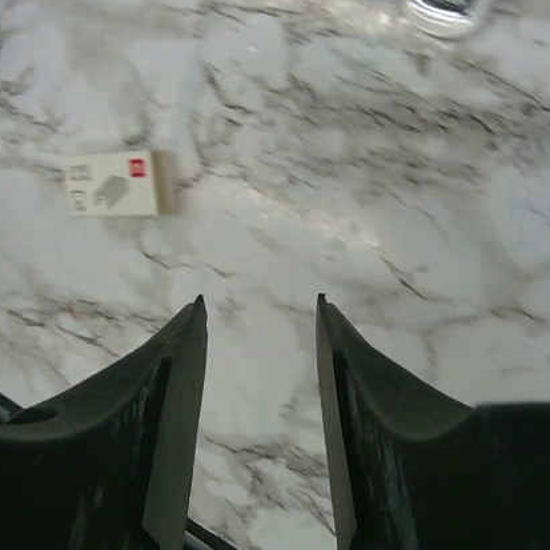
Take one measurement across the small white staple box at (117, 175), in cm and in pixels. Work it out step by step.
True size ~ 2.9 cm
Opposite edges: (116, 153), (121, 214)
Size in the image = sqrt((121 - 116)**2 + (214 - 153)**2) = 61 px
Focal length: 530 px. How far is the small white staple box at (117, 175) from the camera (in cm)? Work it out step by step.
Depth = focal length * true size / size in the image = 530 * 2.9 / 61 = 25.2 cm
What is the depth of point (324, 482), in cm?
26.1
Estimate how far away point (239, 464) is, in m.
0.281
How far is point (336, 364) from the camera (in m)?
0.098
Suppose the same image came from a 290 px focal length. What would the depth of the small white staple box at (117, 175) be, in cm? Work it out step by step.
Depth = focal length * true size / size in the image = 290 * 2.9 / 61 = 13.8 cm
